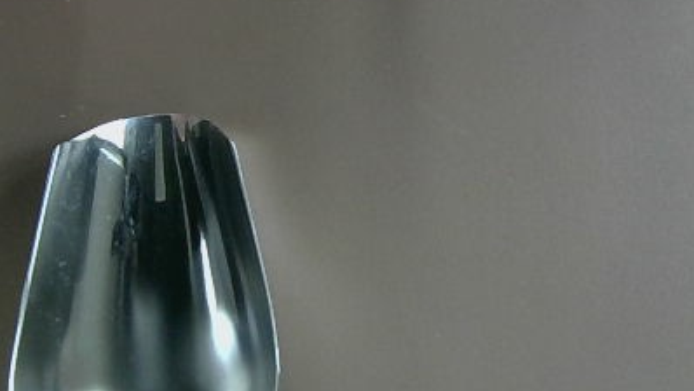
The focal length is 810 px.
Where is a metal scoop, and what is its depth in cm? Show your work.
Location: (143, 316)
Opposite edges: (18, 316), (277, 356)
Span in pixels = √((277 - 18)² + (356 - 316)²) = 262 px
Physical span ≈ 9.5 cm
Depth = focal length × physical span / span in pixels = 810 × 9.5 / 262 = 29.4 cm
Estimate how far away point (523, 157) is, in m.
0.327
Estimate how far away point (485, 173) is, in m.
0.327
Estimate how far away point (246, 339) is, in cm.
29.8
